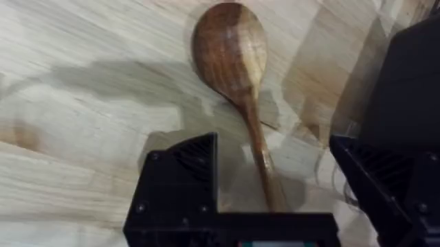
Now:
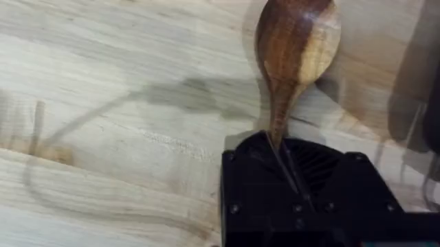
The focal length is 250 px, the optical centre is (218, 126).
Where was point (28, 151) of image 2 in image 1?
out of view
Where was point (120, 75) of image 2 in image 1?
[104, 58]
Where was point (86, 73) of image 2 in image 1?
[64, 50]
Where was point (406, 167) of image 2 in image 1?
[337, 171]
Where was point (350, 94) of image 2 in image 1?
[307, 108]
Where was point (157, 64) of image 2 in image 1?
[145, 54]
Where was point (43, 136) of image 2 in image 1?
[2, 114]
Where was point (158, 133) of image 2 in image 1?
[139, 124]
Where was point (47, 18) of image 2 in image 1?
out of view
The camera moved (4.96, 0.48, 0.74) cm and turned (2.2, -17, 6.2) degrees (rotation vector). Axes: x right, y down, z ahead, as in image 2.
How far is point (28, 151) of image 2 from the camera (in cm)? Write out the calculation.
In image 1: out of view, so can't triangulate
Depth by eye ~ 21.0 cm
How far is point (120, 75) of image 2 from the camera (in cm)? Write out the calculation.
In image 1: (104, 58)
Lens distortion: small
Without the rotation = (104, 58) rotated by (-2.2, 17, -6.2) degrees = (180, 81)
Parallax in x = 180 - 120 = 60 px
Pixels from centre = 180 - 218 = -38 px
Depth = (focal length * move right - pixels from centre * move ahead) / parallax = (250 * 4.96 - (-38) * 0.74) / 60 = (1240 - (-28.12)) / 60 = 1268.12 / 60 = 21.1 cm
